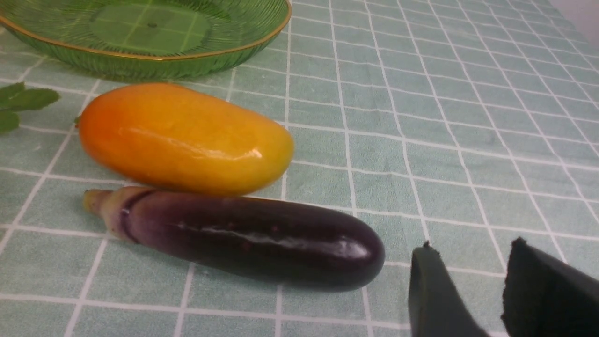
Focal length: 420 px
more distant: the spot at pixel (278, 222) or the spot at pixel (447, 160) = The spot at pixel (447, 160).
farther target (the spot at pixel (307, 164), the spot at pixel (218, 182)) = The spot at pixel (307, 164).
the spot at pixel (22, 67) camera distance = 320 mm.
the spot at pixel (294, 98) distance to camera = 357 mm.
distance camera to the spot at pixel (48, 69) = 325 mm.
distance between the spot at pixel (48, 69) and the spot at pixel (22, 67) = 18 mm.
